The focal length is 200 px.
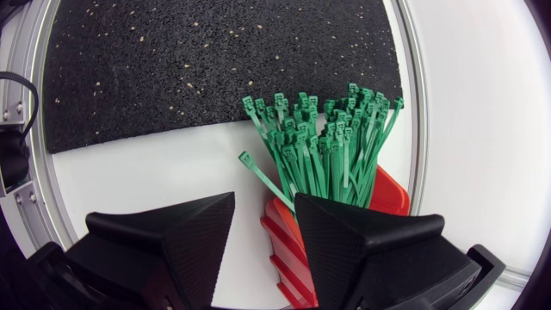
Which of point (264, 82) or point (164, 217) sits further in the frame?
point (264, 82)

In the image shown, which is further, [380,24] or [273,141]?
[380,24]

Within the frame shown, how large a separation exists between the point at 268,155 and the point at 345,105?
4.20 inches

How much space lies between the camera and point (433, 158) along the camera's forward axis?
37.2 cm

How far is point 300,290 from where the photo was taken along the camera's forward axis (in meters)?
0.183

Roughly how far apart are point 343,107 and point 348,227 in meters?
0.139

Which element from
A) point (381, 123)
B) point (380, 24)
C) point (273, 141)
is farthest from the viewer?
point (380, 24)

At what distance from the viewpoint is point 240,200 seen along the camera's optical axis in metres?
0.224

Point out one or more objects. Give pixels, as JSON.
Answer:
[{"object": "red box", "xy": [288, 241]}]

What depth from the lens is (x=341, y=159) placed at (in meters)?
0.164

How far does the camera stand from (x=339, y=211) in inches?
2.67

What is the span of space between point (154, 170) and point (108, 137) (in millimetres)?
62

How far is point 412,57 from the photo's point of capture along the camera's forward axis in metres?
0.347

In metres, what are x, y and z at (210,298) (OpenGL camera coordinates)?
(-0.028, -0.075, -0.071)

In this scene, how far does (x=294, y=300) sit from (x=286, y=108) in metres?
0.273

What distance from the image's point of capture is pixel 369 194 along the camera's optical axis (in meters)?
0.209

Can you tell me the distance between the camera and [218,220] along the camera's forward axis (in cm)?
8.3

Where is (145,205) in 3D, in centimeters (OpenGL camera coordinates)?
(-13.3, -6.5, -17.5)
